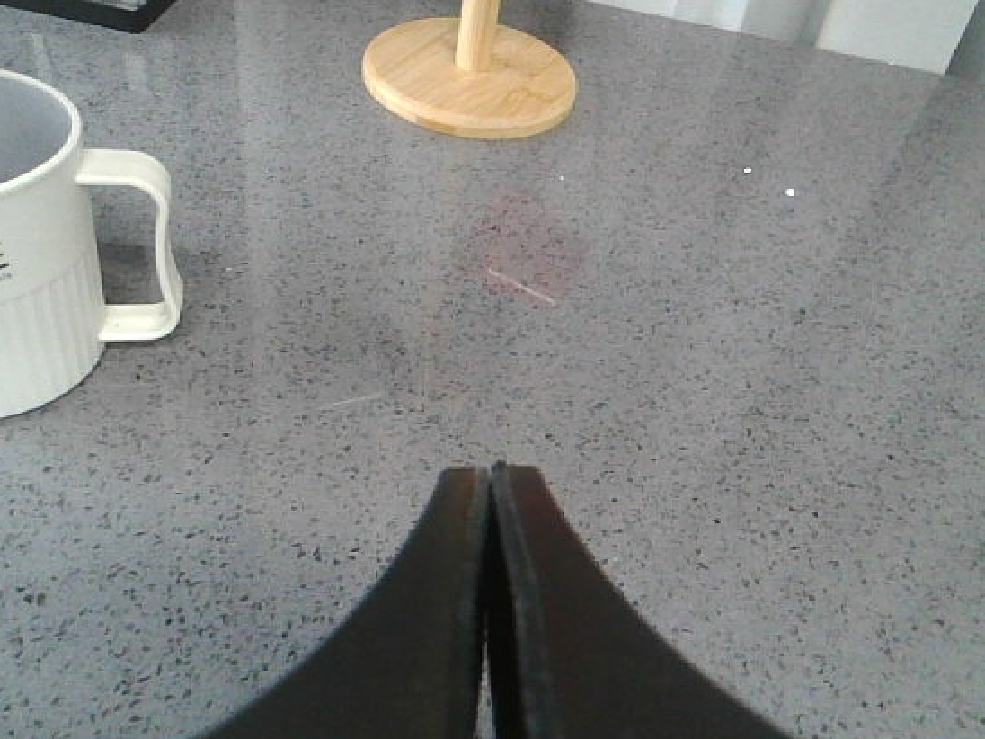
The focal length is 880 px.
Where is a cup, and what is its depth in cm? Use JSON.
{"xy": [8, 241], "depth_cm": 27.5}
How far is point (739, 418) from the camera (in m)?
0.374
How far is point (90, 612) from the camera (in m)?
0.271
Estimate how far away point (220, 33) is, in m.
0.551
